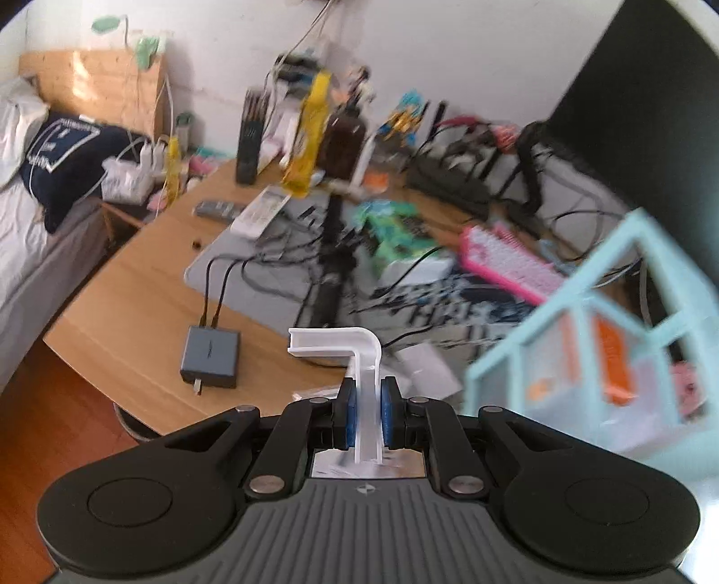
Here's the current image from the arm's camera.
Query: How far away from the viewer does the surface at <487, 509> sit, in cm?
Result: around 5.2 cm
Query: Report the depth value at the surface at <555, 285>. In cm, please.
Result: around 55.5 cm
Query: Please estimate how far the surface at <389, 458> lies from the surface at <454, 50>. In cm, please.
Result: around 73.9 cm
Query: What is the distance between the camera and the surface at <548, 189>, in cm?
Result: around 68.4 cm
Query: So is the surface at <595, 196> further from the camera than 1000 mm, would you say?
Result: no
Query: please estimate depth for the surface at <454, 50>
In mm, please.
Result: around 529 mm
